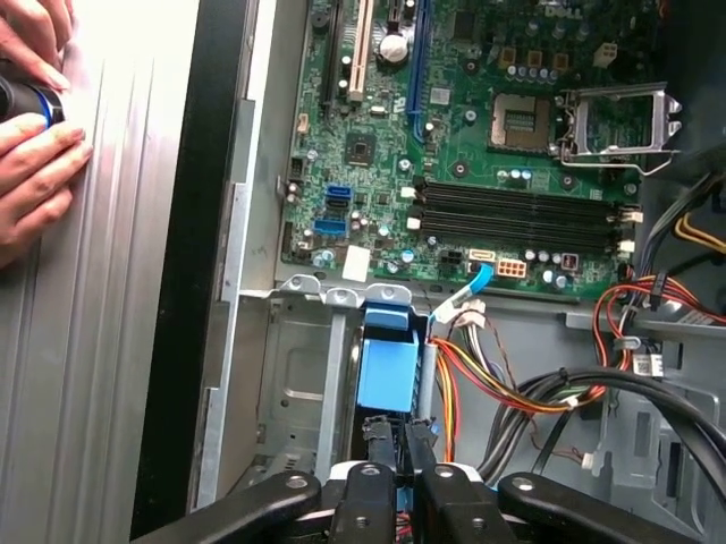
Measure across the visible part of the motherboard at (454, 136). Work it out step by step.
Physical size ≈ 25.1 cm
Endpoints: (295, 124), (668, 153)
Size in pixels = √((668 - 295)² + (153 - 124)²) = 374 px
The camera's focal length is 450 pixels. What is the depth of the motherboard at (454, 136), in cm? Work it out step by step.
Distance = focal length · physical size / size in pixels = 450 · 25.1 / 374 = 30.2 cm
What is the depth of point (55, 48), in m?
0.339
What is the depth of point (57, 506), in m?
0.336
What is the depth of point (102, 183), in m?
0.346
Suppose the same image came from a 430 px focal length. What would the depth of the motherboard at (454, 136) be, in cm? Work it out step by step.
Distance = focal length · physical size / size in pixels = 430 · 25.1 / 374 = 28.9 cm
